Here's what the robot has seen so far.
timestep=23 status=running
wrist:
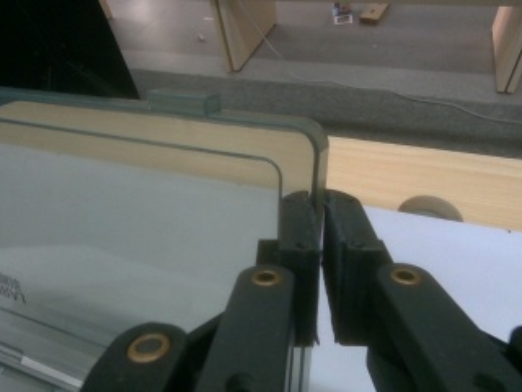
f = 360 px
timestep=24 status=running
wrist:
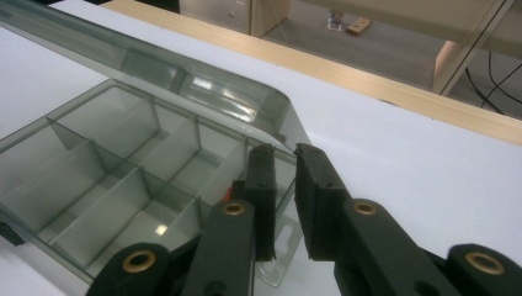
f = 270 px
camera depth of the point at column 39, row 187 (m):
0.17
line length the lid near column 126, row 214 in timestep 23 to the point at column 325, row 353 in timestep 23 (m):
0.13
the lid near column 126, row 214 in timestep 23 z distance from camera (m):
0.18
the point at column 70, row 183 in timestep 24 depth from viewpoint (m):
0.19
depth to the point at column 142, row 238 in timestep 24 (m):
0.19
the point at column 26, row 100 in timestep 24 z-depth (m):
0.28
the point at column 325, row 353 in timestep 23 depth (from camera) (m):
0.20
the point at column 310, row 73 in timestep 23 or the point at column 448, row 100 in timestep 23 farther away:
point at column 310, row 73 in timestep 23
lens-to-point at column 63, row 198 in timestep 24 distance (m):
0.19
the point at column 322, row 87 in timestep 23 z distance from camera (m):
1.59
